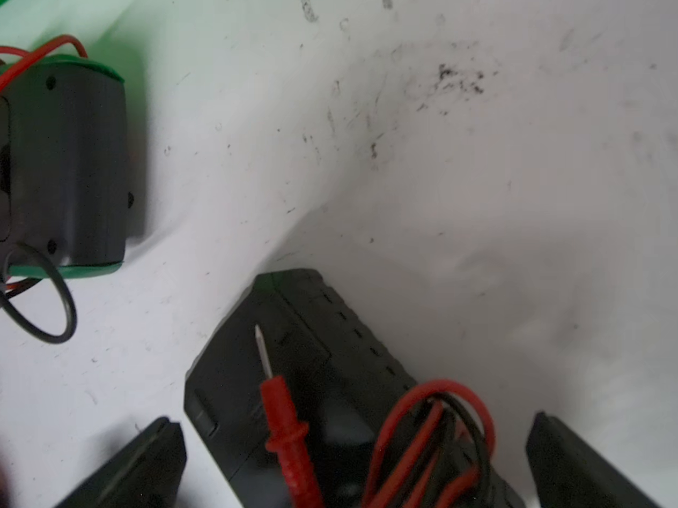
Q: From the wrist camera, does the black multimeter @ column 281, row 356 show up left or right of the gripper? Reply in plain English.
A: The answer is left.
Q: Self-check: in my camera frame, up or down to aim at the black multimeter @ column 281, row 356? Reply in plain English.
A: Go up to aim at the black multimeter @ column 281, row 356.
